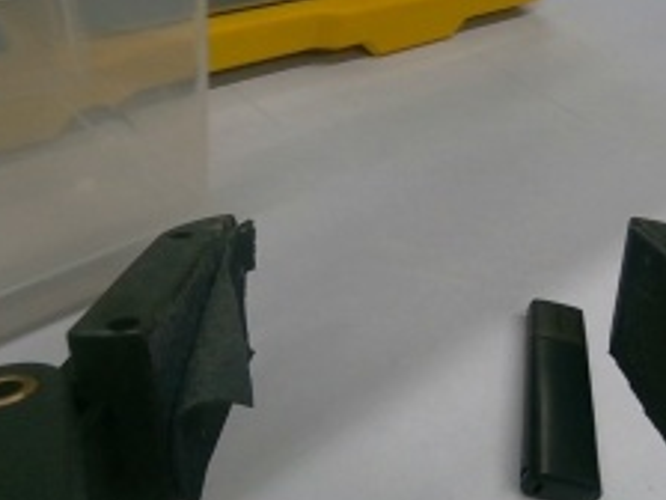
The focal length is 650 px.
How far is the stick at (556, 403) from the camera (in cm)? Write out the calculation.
True span ≈ 1.7 cm
Edges: (524, 403), (590, 403)
Apparent span = 590 − 524 = 66 px
Distance from the camera = focal length × true span / apparent span = 650 × 1.7 / 66 = 16.7 cm
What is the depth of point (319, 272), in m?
0.191
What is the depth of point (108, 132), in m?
0.130
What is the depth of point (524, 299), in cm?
19.9
